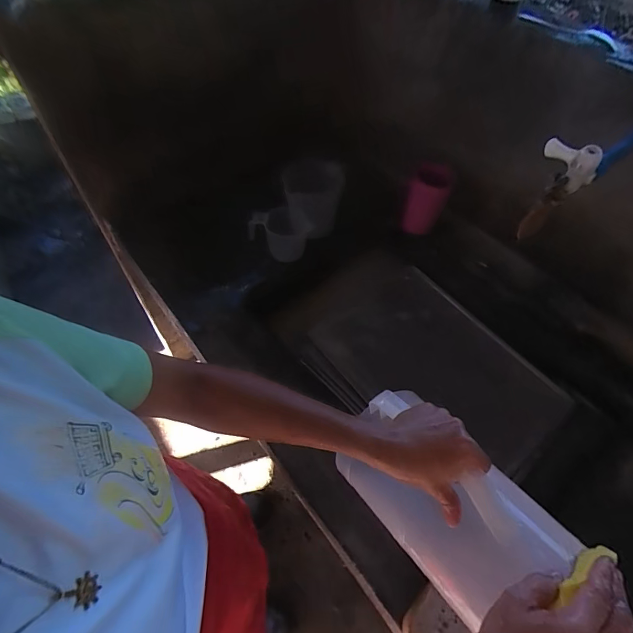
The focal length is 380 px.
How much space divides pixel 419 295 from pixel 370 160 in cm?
36.6

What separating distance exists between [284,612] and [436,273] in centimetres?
102.1

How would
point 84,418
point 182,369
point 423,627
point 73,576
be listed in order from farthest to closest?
point 423,627, point 182,369, point 84,418, point 73,576

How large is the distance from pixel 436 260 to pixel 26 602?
0.875 metres

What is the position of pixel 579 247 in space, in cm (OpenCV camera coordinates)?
(52.0, -13.6, 75.4)

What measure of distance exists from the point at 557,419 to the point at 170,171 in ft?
3.297

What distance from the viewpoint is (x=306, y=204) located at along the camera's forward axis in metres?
0.808

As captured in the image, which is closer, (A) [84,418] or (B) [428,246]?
(A) [84,418]

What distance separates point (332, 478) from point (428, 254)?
1.832 feet

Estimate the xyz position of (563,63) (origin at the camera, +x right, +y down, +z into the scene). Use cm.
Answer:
(41.2, -42.1, 63.6)

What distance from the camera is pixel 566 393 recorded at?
0.746m

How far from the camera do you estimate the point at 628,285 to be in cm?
71.9

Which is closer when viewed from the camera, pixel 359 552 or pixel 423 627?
pixel 423 627

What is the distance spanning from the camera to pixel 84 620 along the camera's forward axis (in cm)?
20.2

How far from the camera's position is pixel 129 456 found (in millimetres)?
267

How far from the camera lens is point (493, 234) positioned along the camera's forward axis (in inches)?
33.65

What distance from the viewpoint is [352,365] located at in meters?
0.806

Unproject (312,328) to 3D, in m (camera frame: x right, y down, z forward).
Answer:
(-0.010, 0.026, 0.834)

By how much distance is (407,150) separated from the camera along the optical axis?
3.094 ft

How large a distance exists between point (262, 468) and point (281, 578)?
12.65 inches

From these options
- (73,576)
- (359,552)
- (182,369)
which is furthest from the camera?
(359,552)

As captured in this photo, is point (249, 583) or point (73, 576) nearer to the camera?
point (73, 576)

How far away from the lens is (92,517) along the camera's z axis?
224 millimetres
